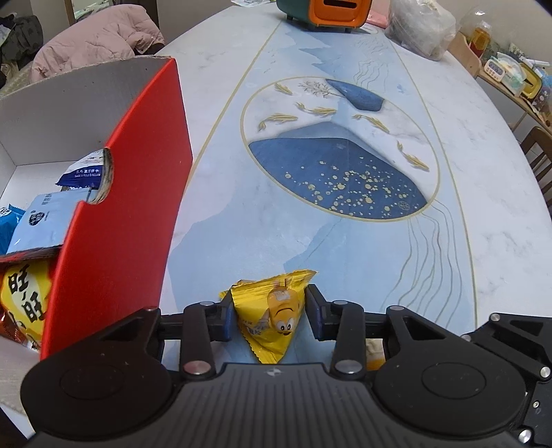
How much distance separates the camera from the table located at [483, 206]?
24.6 cm
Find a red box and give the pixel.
[113, 221]
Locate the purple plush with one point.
I can't tell, because I don't see any purple plush.
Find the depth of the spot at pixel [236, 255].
19.0 cm
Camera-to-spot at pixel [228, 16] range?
47.4 cm
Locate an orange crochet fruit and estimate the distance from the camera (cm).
I don't see any orange crochet fruit in this image.
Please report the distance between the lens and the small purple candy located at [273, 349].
There isn't a small purple candy in this view.
